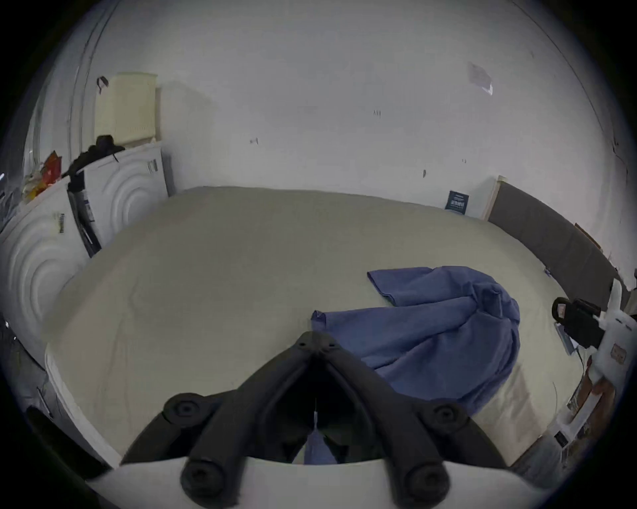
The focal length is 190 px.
Question: How far is the spot at 308,215 from me, looking through this camera? (in mm) A rough figure will do.
Answer: 670

Question: How far is the spot at 279,189 from me, looking through this camera? (in mm) A rough figure will do.
Answer: 1020

Question: How far is the spot at 192,341 from me, looking through this camera? (in mm) A rough figure will do.
Answer: 243

Question: How far is the spot at 394,108 from me, looking through this camera? (in mm) A rough figure will do.
Answer: 737

